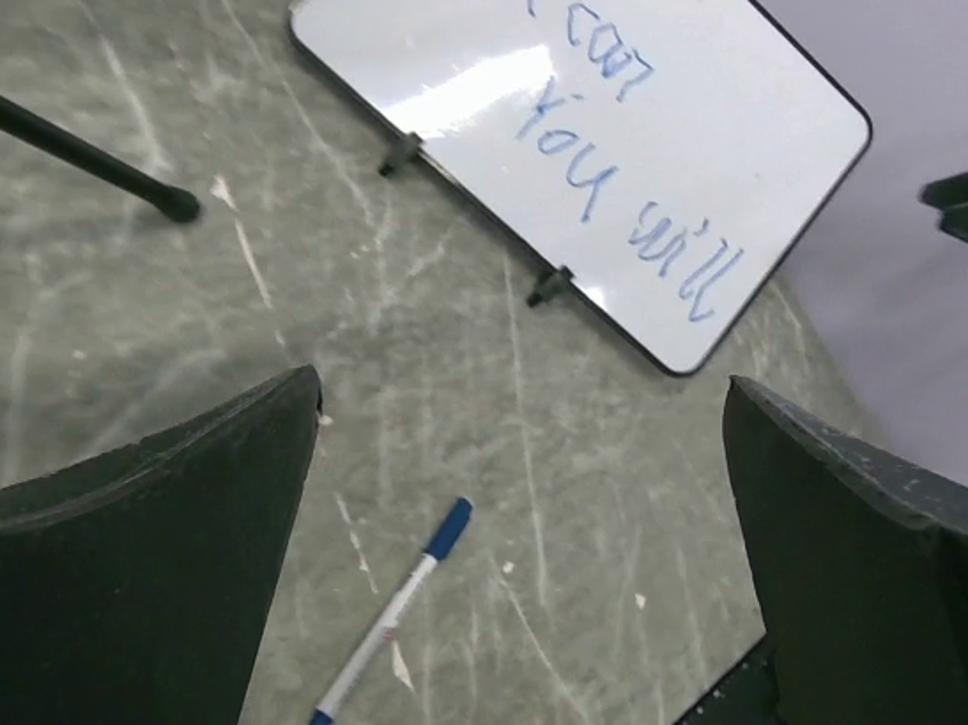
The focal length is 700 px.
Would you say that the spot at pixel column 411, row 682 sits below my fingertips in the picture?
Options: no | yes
yes
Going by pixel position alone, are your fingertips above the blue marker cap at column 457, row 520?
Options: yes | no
yes
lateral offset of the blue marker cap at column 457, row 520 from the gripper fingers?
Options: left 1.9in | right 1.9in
left 1.9in
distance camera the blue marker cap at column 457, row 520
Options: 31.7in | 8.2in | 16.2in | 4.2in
16.2in
